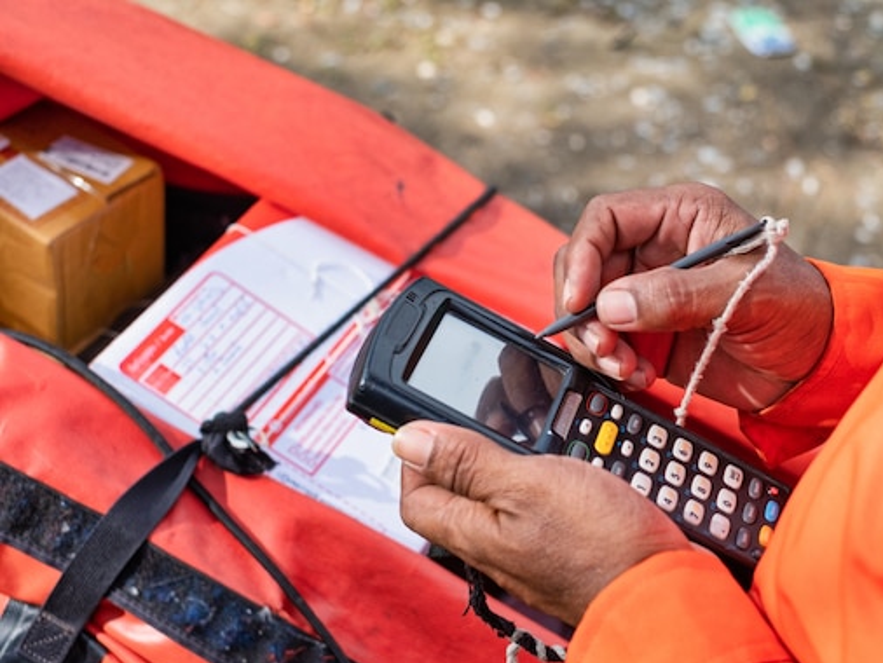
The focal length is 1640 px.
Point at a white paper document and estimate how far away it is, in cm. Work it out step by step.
Location: (253, 344)
Endpoints: (187, 271), (424, 546)
Span in pixels = sqrt((424 - 187)^2 + (546 - 271)^2) = 363 px
Real span ≈ 18.7 cm
Depth = focal length * real span / span in pixels = 1640 * 18.7 / 363 = 84.5 cm
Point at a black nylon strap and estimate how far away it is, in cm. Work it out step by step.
Location: (105, 559)
Endpoints: (32, 660), (194, 442)
Span in pixels = sqrt((194 - 32)^2 + (660 - 442)^2) = 272 px
Real span ≈ 12.0 cm
Depth = focal length * real span / span in pixels = 1640 * 12.0 / 272 = 72.4 cm
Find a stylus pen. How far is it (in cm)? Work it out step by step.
Location: (677, 264)
Endpoints: (536, 337), (765, 224)
Span in pixels = sqrt((765 - 536)^2 + (337 - 224)^2) = 255 px
Real span ≈ 11.2 cm
Depth = focal length * real span / span in pixels = 1640 * 11.2 / 255 = 72.0 cm
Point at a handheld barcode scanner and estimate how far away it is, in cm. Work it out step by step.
Location: (552, 414)
Endpoints: (374, 330), (775, 519)
Span in pixels = sqrt((775 - 374)^2 + (519 - 330)^2) = 443 px
Real span ≈ 19.7 cm
Depth = focal length * real span / span in pixels = 1640 * 19.7 / 443 = 72.9 cm
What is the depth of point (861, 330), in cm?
73.7
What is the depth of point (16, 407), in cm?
74.4
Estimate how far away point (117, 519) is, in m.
0.727
